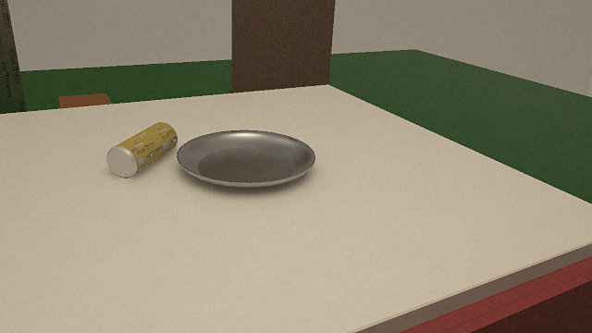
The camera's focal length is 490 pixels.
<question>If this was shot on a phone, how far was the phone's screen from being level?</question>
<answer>66°</answer>
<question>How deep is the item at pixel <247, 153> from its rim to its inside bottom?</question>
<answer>2.2 centimeters</answer>
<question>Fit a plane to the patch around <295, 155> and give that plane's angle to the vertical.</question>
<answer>65°</answer>
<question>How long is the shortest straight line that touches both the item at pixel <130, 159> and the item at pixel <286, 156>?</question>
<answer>2.5 centimeters</answer>
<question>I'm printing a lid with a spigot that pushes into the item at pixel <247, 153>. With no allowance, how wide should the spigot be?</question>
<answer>22.2 centimeters</answer>
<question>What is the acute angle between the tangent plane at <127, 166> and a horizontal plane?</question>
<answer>90°</answer>
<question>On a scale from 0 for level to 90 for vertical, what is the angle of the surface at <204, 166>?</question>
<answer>0°</answer>
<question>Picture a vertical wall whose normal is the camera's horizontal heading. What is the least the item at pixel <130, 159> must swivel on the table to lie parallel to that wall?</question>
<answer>74°</answer>
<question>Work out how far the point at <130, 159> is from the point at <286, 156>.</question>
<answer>26.1 centimeters</answer>
